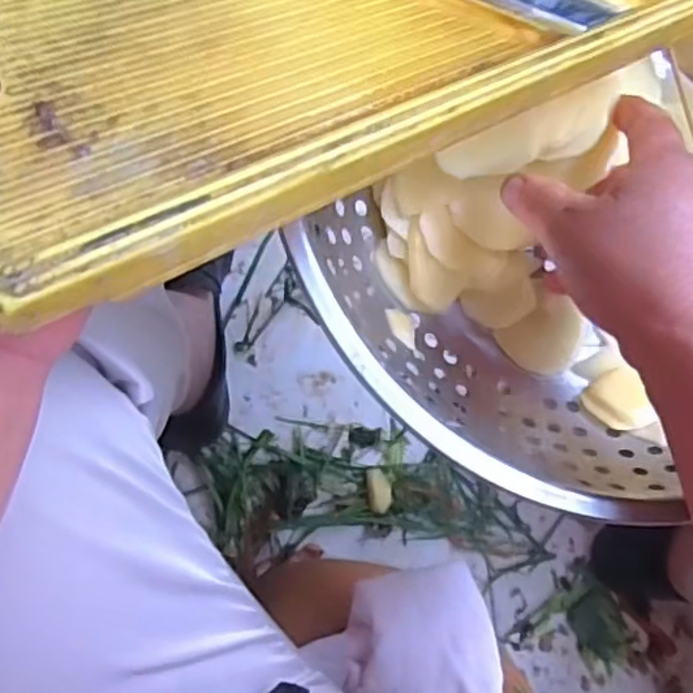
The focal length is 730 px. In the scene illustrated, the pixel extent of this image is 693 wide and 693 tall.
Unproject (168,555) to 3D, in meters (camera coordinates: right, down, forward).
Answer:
(-0.070, 0.084, 0.294)

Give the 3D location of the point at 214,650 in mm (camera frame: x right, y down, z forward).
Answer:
(-57, 133, 317)

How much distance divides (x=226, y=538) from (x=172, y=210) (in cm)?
54.5

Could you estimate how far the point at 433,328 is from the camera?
14.91 inches

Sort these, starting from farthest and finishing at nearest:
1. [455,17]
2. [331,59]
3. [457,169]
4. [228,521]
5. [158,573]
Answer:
1. [228,521]
2. [457,169]
3. [158,573]
4. [455,17]
5. [331,59]

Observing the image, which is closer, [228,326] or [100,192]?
[100,192]

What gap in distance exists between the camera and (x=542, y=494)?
11.92 inches

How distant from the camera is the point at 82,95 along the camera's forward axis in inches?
6.83

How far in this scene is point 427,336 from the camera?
14.71 inches

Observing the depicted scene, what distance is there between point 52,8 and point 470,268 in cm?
24.4

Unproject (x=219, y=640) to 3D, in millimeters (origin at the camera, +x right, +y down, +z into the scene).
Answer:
(-55, 131, 322)

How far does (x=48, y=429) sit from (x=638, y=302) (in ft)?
0.71

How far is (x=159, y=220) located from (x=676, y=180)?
0.22 m

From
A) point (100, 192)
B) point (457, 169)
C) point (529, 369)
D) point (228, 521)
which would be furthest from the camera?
point (228, 521)

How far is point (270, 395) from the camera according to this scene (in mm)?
684

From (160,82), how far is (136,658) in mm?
203

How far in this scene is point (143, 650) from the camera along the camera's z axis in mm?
276

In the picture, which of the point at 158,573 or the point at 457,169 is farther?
the point at 457,169

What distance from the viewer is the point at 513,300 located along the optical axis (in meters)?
0.39

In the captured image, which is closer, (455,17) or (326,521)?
(455,17)

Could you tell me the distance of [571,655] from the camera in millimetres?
702

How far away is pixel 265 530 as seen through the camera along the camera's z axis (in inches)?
26.38
